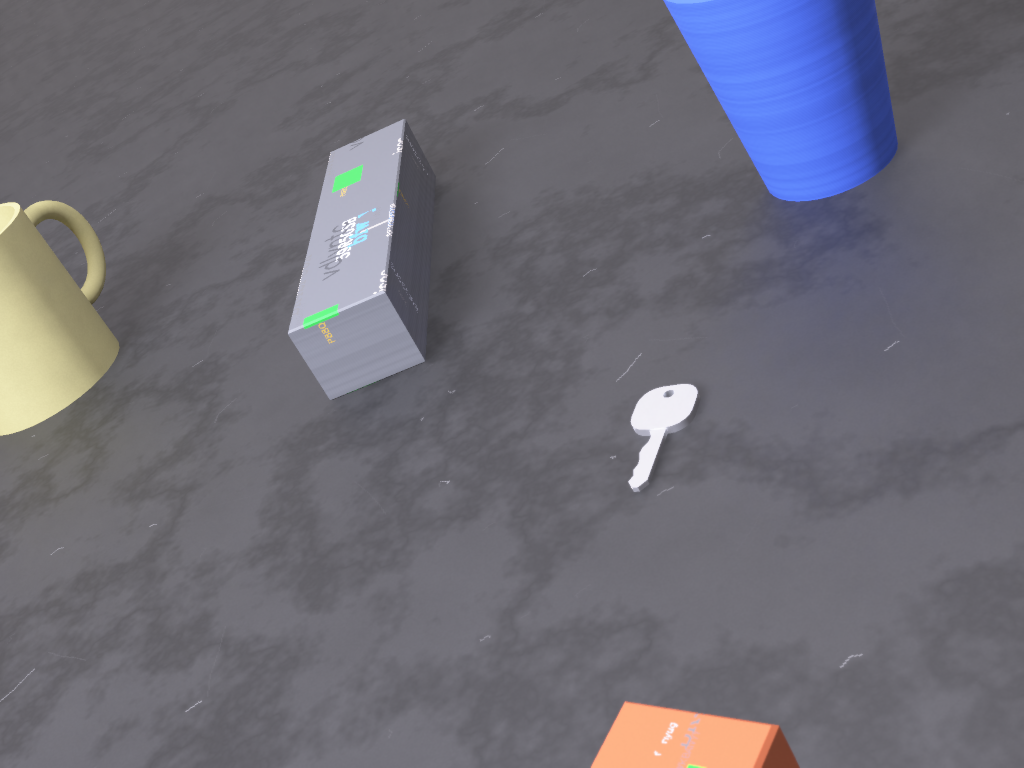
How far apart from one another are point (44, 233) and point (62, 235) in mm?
33

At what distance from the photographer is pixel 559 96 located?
2.314 ft

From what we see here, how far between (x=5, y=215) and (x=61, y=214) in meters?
0.032

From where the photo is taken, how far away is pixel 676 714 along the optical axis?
8.32 inches

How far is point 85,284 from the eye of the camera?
714 mm

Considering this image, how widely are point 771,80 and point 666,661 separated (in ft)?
0.739

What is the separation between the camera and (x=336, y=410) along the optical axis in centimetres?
53.1

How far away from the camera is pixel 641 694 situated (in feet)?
1.104

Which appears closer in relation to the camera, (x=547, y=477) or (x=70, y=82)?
(x=547, y=477)

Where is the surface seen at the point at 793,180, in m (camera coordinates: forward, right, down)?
(0.496, 0.107, -0.077)

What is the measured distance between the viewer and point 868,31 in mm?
467

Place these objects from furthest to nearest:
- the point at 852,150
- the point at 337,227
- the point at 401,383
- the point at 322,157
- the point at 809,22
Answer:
the point at 322,157, the point at 337,227, the point at 401,383, the point at 852,150, the point at 809,22

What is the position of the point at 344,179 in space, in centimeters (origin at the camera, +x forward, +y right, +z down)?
(63.6, -8.2, -10.0)

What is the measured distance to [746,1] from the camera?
44.6 centimetres

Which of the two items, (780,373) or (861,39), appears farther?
(861,39)

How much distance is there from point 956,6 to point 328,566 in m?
0.373

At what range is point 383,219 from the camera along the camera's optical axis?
57.2cm
